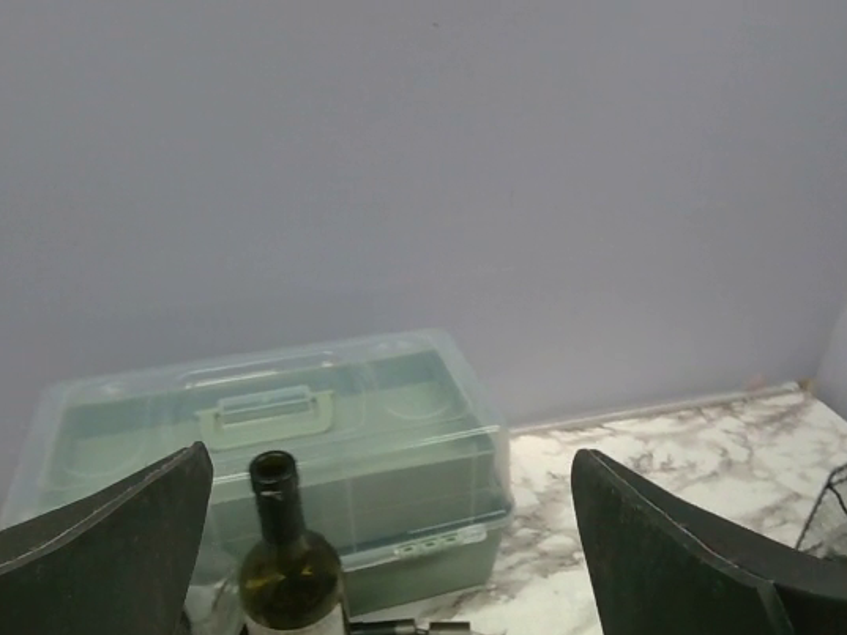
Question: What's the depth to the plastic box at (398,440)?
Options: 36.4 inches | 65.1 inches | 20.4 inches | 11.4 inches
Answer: 20.4 inches

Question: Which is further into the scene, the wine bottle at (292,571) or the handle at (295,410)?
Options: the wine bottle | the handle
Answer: the handle

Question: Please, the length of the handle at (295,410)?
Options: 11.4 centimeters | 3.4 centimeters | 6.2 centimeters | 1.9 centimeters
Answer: 11.4 centimeters

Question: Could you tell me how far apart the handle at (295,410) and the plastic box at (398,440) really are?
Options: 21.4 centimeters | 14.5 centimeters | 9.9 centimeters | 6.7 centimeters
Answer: 9.9 centimeters

